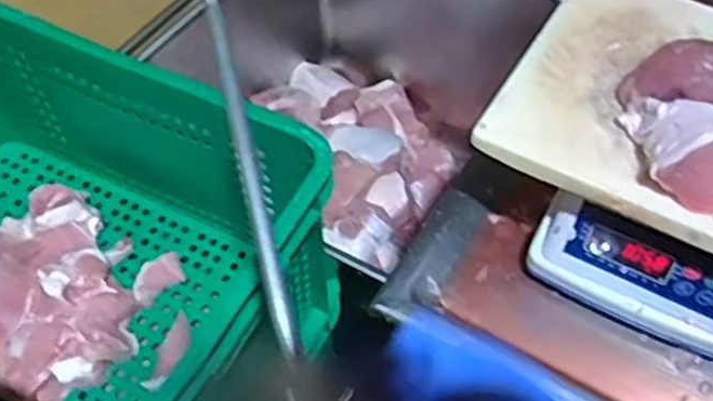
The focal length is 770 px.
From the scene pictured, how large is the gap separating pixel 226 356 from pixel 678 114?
0.446 metres

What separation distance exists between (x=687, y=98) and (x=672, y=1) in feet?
0.690

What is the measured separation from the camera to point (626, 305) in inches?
30.48

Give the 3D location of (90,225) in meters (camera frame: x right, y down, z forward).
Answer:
(-0.317, 0.030, 0.939)

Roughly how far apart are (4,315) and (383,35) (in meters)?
1.108

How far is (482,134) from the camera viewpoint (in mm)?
736

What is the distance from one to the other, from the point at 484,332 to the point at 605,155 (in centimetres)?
22.3

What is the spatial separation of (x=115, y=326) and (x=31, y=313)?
0.284 ft

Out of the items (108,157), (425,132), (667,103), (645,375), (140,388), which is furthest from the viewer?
(425,132)

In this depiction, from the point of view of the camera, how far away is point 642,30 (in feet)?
2.693

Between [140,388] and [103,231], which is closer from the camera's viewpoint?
[140,388]

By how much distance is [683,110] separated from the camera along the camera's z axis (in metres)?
0.673

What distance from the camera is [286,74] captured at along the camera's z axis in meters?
1.812

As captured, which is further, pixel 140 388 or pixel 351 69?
pixel 351 69

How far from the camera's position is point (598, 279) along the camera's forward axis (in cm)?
77.7

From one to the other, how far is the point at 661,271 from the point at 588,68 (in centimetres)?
22.2

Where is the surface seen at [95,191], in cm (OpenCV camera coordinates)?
(-33.6, -1.1, 101.7)

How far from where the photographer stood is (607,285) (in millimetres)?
775

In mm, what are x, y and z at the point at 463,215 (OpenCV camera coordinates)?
(122, 17, 865)

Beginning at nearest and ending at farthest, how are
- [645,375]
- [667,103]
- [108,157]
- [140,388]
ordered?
1. [667,103]
2. [645,375]
3. [140,388]
4. [108,157]

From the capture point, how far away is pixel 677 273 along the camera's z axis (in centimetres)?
74.6

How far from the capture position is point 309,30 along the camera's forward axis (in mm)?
1757

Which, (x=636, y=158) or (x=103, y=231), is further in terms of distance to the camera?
(x=103, y=231)
